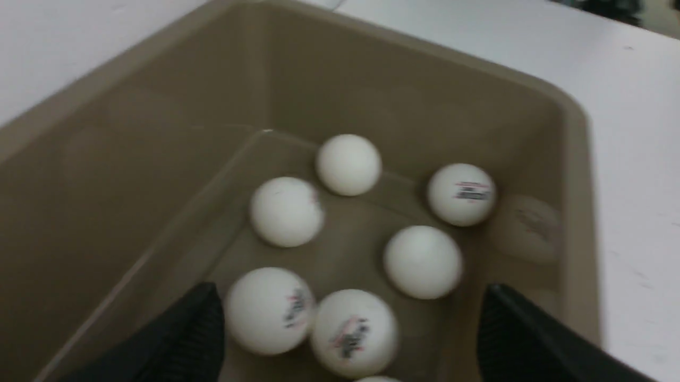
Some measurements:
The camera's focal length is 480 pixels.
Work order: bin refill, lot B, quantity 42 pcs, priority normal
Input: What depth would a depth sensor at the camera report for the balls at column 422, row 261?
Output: 26.2 centimetres
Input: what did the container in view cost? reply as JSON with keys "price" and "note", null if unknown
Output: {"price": null, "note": "can't tell the price from a photo"}
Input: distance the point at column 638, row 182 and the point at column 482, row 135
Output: 19.5 centimetres
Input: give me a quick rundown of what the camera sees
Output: A brown, open-topped bin sits on a pale surface with several white balls lying loose in the bottom, some with printed markings. Two dark, blurry gripper fingers show at the lower edge of the frame.
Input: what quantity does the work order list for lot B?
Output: 42 pcs
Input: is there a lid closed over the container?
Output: No, it's open at the top.
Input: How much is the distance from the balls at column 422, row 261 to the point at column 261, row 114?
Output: 16.7 centimetres
